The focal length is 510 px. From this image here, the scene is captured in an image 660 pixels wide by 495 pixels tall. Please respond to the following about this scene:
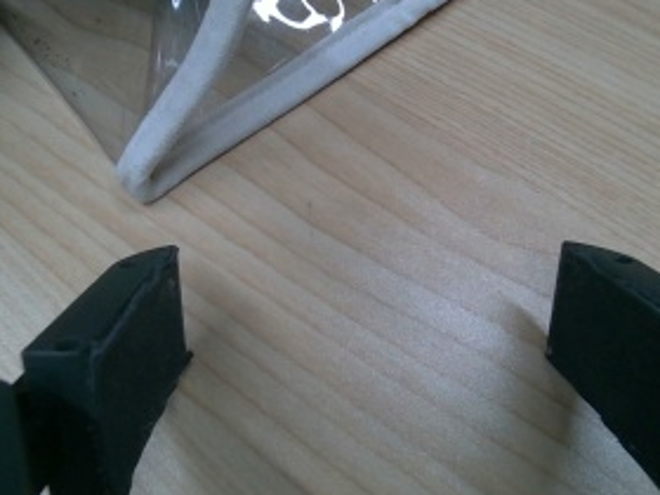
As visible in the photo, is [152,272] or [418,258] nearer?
[152,272]

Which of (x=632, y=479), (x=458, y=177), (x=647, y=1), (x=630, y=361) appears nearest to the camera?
(x=630, y=361)

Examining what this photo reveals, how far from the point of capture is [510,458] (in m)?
0.098

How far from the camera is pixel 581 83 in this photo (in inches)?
5.68

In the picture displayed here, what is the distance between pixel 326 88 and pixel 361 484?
0.101 m

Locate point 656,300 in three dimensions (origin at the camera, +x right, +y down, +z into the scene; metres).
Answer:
(0.046, 0.007, 0.072)

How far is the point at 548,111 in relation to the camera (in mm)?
139

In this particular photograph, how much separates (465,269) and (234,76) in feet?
0.272

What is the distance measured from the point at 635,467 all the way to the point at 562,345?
2.8cm

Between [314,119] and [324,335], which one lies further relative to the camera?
[314,119]

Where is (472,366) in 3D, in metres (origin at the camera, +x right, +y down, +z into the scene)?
(0.029, 0.024, 0.106)

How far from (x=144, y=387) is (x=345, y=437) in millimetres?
43

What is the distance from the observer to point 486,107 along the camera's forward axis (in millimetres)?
140

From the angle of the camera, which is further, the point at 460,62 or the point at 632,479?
the point at 460,62

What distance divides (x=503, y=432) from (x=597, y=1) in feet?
0.446

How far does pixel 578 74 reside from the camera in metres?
0.146

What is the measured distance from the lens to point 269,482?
96 millimetres

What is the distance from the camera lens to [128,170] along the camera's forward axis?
0.126 metres

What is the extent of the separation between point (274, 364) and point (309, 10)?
0.360 ft

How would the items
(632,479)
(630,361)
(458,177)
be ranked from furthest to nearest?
(458,177)
(632,479)
(630,361)

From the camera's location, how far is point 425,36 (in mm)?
152

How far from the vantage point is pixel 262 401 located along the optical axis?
0.336 feet

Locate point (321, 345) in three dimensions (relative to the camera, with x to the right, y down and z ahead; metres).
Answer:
(-0.002, 0.020, 0.108)
